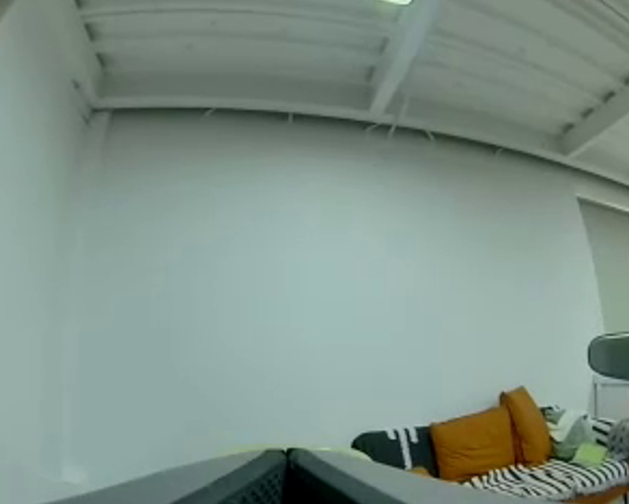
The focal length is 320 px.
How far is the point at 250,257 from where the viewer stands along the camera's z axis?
209.5 cm

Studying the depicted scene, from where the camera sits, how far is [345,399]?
1.886 metres

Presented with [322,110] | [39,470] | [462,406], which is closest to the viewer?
[39,470]

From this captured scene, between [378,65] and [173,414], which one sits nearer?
[173,414]

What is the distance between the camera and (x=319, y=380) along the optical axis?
190.1cm

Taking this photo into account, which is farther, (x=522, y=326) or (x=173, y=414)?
(x=522, y=326)

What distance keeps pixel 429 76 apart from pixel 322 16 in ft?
3.158

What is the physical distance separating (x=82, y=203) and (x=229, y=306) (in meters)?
1.280

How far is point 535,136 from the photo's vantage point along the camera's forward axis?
2857 millimetres

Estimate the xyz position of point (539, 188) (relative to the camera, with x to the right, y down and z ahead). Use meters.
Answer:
(2.192, -0.657, 2.885)

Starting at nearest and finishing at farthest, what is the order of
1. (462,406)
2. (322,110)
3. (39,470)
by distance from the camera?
(39,470) < (462,406) < (322,110)

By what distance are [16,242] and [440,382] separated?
2721 millimetres

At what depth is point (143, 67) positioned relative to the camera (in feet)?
6.946

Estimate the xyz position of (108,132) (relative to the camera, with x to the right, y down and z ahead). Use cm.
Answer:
(-157.2, -97.4, 220.4)

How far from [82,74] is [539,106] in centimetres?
367.6

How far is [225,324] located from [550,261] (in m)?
2.764

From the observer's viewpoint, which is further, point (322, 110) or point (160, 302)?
point (322, 110)

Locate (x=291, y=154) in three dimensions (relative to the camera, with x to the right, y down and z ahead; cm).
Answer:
(-16.4, -74.7, 243.6)

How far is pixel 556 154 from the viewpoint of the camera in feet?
9.394

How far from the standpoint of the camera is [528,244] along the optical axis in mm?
2604

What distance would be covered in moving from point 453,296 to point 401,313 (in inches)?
17.69

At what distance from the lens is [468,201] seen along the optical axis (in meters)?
2.619

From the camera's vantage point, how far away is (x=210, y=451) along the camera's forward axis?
1.613 m
